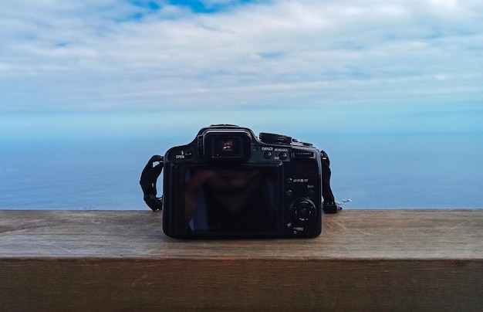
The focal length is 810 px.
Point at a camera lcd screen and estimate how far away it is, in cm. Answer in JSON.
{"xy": [227, 199], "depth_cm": 61.0}
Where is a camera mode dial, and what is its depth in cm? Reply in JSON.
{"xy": [275, 138], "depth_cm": 62.7}
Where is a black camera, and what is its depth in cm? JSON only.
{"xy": [241, 185], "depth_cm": 61.0}
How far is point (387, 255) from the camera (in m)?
0.570
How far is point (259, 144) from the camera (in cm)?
61.5
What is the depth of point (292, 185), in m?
0.613
